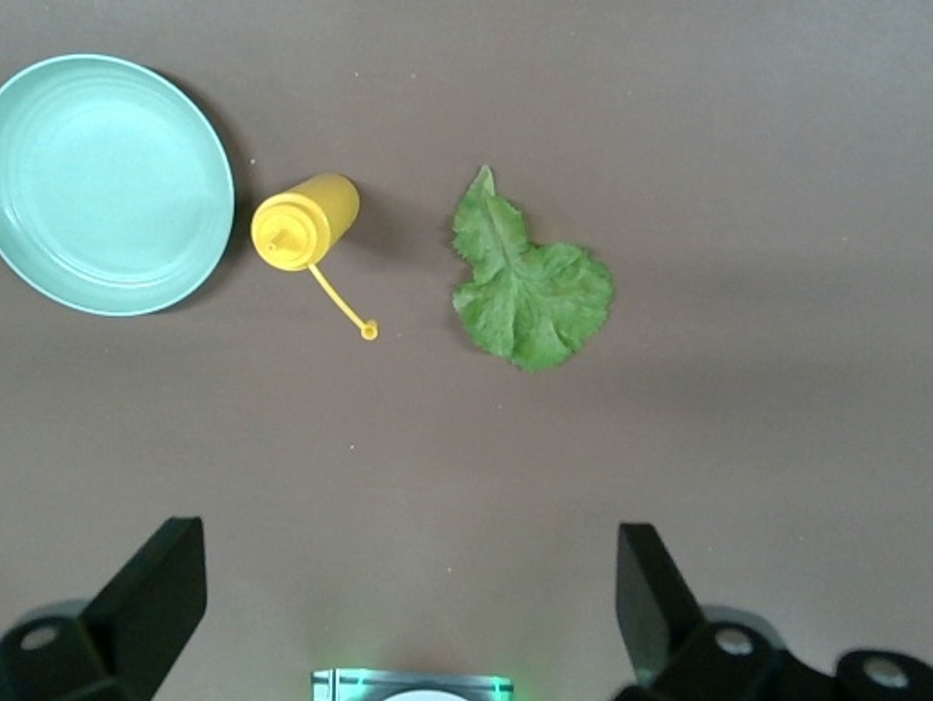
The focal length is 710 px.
Q1. If the green lettuce leaf is nudged a bit to the right in the camera view, does the horizontal gap between it and the yellow squeeze bottle at (296, 226) shrink?
(a) yes
(b) no
A1. (b)

Q2. Suppose someone at the camera is told the yellow squeeze bottle at (296, 226) is rightward of the green lettuce leaf. Were they told the truth?
(a) yes
(b) no
A2. (b)

